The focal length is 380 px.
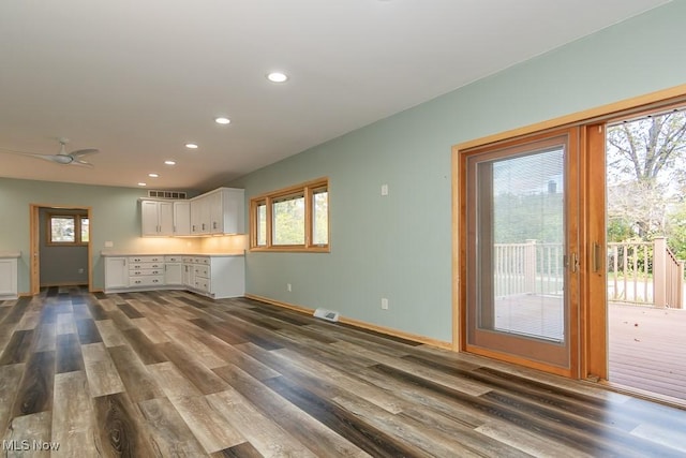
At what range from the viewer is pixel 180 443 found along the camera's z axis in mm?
1915

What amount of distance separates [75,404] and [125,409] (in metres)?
0.37

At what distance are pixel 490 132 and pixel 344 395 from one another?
7.98 feet

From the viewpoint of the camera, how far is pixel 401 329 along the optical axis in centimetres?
407

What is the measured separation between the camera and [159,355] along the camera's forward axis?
136 inches

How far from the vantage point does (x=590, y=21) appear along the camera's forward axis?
8.05ft

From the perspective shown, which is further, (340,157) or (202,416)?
(340,157)

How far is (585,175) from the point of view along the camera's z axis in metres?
2.73

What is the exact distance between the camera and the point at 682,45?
2.21 m

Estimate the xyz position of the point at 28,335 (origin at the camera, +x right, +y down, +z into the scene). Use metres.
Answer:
(-3.59, 1.21, 4.30)

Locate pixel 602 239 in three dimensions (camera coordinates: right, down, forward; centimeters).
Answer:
(185, 8, 267)

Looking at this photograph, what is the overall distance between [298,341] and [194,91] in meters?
2.65

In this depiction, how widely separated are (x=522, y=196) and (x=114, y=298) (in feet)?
24.5

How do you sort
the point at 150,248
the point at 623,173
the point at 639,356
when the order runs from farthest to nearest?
1. the point at 150,248
2. the point at 623,173
3. the point at 639,356

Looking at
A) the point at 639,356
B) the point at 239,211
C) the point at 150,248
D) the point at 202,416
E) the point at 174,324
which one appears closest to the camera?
the point at 202,416

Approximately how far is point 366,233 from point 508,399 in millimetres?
2530

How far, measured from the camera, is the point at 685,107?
7.59ft

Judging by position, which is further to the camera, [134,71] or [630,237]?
[630,237]

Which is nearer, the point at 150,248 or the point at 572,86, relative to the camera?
the point at 572,86

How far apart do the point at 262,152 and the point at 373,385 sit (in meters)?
4.21

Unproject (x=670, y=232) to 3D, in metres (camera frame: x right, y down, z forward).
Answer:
(5.02, 0.05, 5.77)

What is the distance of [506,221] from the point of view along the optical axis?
326 centimetres

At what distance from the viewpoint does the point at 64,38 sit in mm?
2549
